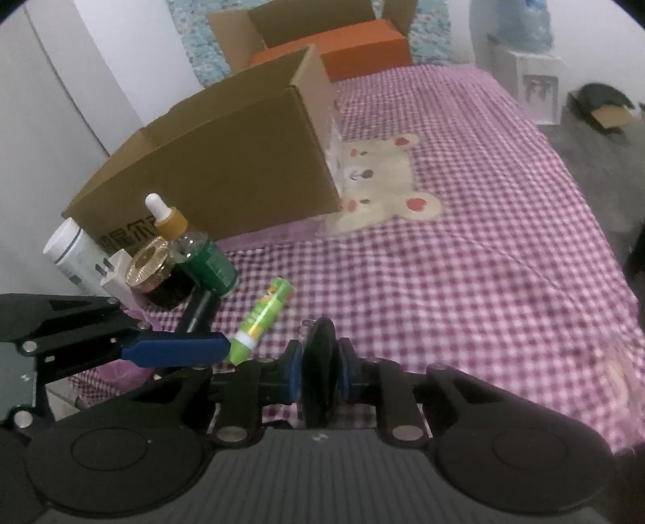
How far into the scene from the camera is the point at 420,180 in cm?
23.8

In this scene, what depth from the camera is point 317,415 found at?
4.46 inches

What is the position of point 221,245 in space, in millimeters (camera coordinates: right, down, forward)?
(-93, -27, 273)

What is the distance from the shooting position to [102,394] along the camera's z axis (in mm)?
207

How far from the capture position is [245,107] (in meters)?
0.17

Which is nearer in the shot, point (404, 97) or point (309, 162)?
point (309, 162)

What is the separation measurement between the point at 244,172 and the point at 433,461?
21.9cm

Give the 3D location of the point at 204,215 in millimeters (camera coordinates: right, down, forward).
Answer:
(-104, -52, 254)

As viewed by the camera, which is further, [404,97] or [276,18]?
[276,18]

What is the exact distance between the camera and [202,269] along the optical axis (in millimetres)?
203

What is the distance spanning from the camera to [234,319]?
0.687 ft

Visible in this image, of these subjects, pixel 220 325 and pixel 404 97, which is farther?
pixel 404 97

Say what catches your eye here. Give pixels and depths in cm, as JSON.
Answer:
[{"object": "green tube", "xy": [264, 317], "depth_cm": 18.8}, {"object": "gold-lidded jar", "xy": [151, 268], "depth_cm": 21.7}, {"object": "dropper bottle", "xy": [189, 245], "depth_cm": 19.2}, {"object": "white plug", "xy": [116, 278], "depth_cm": 23.2}, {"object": "white bottle", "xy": [74, 254], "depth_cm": 22.7}]

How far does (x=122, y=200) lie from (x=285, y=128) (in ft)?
0.58

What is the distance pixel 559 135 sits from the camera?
0.91m

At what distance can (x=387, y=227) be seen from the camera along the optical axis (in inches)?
8.48

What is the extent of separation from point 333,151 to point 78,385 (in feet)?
1.16

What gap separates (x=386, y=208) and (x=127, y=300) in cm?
25.3
